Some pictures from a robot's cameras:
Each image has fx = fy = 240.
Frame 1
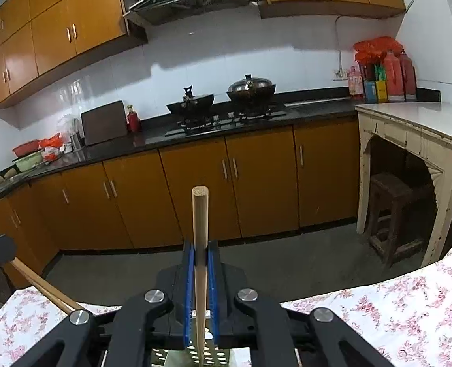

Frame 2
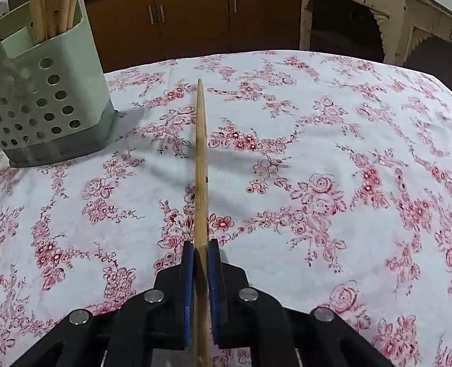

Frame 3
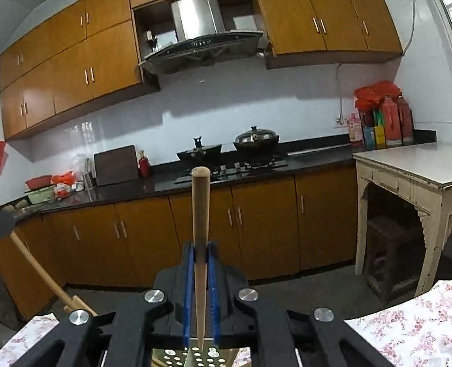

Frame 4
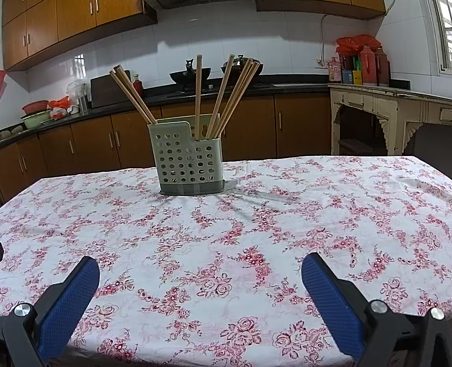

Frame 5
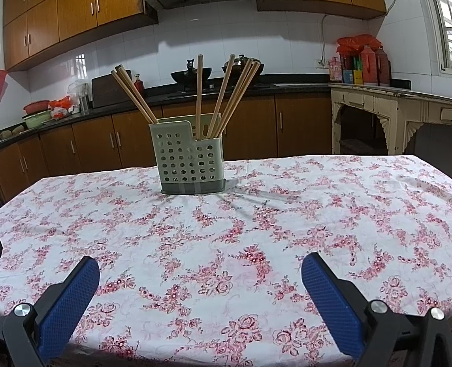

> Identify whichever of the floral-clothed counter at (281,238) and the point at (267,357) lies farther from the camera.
the floral-clothed counter at (281,238)
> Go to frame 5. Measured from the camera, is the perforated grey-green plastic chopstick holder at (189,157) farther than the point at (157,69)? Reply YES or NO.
NO
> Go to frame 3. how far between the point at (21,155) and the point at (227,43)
approx. 2.30 m
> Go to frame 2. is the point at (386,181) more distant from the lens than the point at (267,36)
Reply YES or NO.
NO
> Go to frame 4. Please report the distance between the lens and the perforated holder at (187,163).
approx. 0.45 m
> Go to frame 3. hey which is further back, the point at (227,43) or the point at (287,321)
the point at (227,43)
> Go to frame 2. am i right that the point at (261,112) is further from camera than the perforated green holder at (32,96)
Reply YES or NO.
YES
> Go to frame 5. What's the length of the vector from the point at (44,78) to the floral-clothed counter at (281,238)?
approx. 2.86 m
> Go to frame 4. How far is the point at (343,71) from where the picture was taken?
approx. 1.80 m
